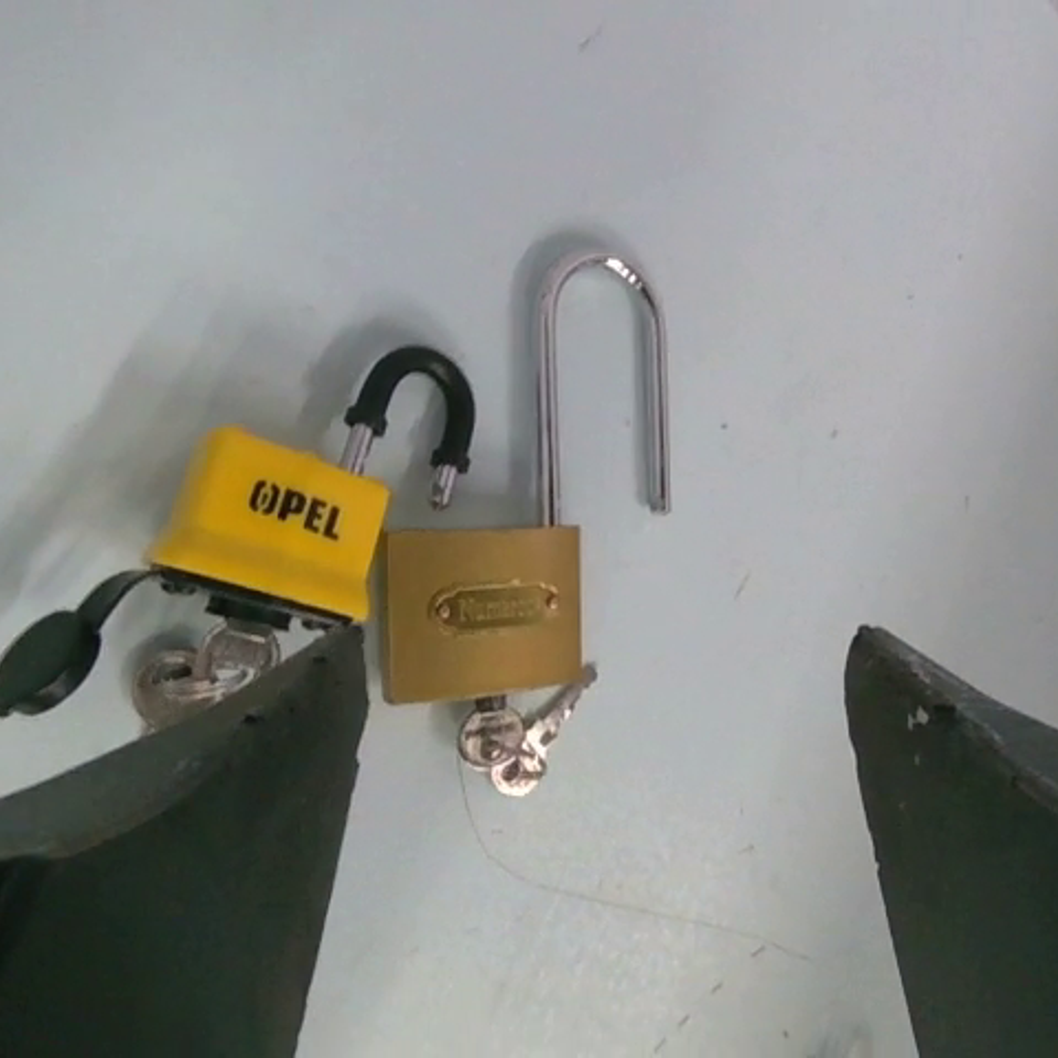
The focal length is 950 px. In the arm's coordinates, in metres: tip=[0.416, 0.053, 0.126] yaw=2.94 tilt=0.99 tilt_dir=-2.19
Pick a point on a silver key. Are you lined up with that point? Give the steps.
Silver key: at (519, 772)
Where the gripper would land if lowered straight down: (388, 605)
Gap right in the picture ≈ 0.043 m
Gap up in the picture ≈ -0.051 m
Picture right, in the arm's axes = (cos(yaw), sin(yaw)) = (cos(2.94), sin(2.94)) = (-0.980, 0.200)
Picture up, in the arm's axes = (-sin(yaw), cos(yaw)) = (-0.200, -0.980)
Move = gap right × picture right + gap up × picture up = 0.043 × (-0.980, 0.200) + (-0.051) × (-0.200, -0.980) = (-0.032, 0.059) m
Target = tip + move = (0.416, 0.053) + (-0.032, 0.059) = (0.384, 0.112) m
Length of the move = √((-0.032)² + 0.059²) = 0.067 m
Lined up (within 0.02 m)? 0.067 ≥ 0.02, so no
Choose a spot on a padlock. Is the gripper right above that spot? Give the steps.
Padlock: at (479, 583)
Where the gripper would land if lowered straight down: (388, 605)
Gap right in the picture ≈ 0.024 m
Gap up in the picture ≈ 0.005 m
Picture right, in the arm's axes = (cos(yaw), sin(yaw)) = (cos(2.94), sin(2.94)) = (-0.980, 0.200)
Picture up, in the arm's axes = (-sin(yaw), cos(yaw)) = (-0.200, -0.980)
Move = gap right × picture right + gap up × picture up = 0.024 × (-0.980, 0.200) + 0.005 × (-0.200, -0.980) = (-0.025, 0.000) m
Target = tip + move = (0.416, 0.053) + (-0.025, 0.000) = (0.391, 0.053) m
Length of the move = √((-0.025)² + 0.000²) = 0.025 m
Lined up (within 0.02 m)? 0.025 ≥ 0.02, so no
